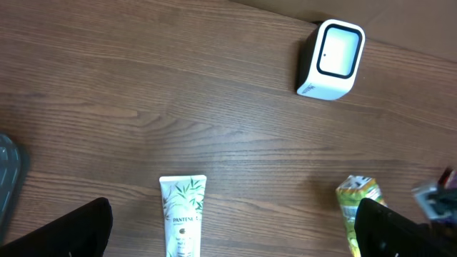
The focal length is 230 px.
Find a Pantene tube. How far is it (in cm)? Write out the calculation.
Pixel: (183, 188)
Edge pixels: (164, 215), (201, 215)
Apparent span = 201 - 164 = 37 px
Actual span ≈ 5.9 cm
Distance = focal length · actual span / apparent span = 230 · 5.9 / 37 = 36.7 cm
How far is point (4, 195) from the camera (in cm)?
29.8
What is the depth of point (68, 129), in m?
0.372
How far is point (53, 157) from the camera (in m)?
0.362
